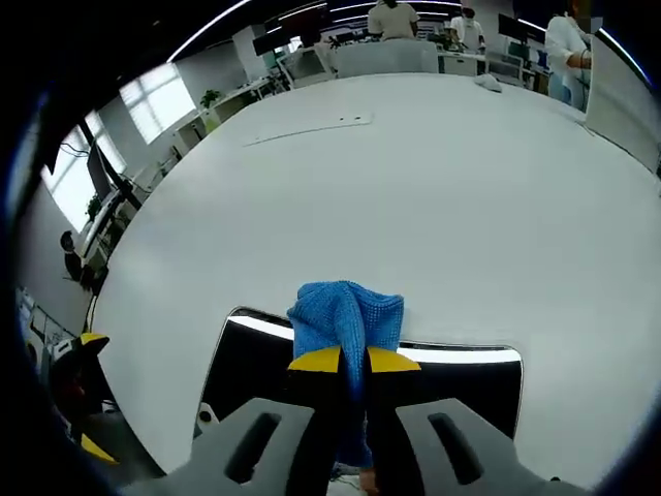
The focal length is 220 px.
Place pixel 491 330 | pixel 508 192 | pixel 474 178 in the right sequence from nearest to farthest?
pixel 491 330 < pixel 508 192 < pixel 474 178

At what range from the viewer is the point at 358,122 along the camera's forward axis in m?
0.340

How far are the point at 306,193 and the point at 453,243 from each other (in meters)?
0.169

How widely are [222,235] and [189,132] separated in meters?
5.100

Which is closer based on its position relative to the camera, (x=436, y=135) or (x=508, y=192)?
(x=508, y=192)

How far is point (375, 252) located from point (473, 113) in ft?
1.259

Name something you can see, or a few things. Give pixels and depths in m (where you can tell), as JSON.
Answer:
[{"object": "blue cleaning cloth", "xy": [346, 315], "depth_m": 0.113}, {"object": "mirror", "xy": [454, 377]}]

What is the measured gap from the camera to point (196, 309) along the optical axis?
185 millimetres

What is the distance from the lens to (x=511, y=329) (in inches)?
4.46

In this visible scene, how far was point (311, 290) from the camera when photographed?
13.7 centimetres

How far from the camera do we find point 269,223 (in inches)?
9.06

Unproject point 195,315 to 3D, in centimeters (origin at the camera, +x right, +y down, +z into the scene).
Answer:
(-15.3, 6.7, 18.0)

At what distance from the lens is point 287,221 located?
224 millimetres

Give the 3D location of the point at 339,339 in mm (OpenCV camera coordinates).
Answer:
(-2, 48, 112)

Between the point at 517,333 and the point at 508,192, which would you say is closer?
the point at 517,333

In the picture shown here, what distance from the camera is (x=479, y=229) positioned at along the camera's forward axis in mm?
166

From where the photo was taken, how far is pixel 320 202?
9.06 inches

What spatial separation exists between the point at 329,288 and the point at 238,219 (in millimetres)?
185
